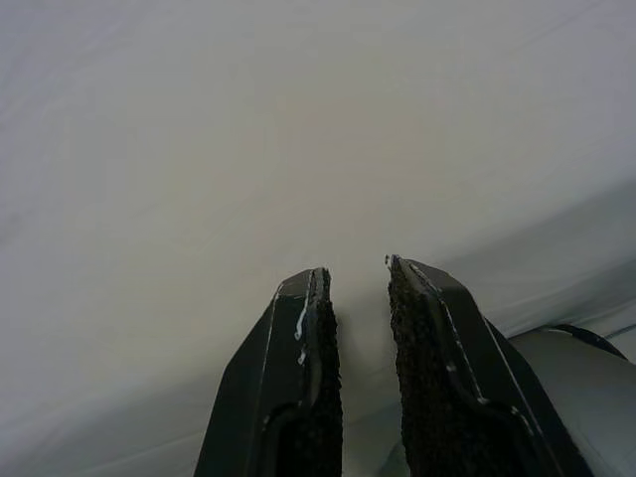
Pixel x=556, y=288 lies at roughly 15.8 centimeters from the camera.
The estimated depth of pixel x=319, y=336 from the camera is 7.2 centimeters.
The distance between the lens and pixel x=281, y=394 is 6.1 centimeters.
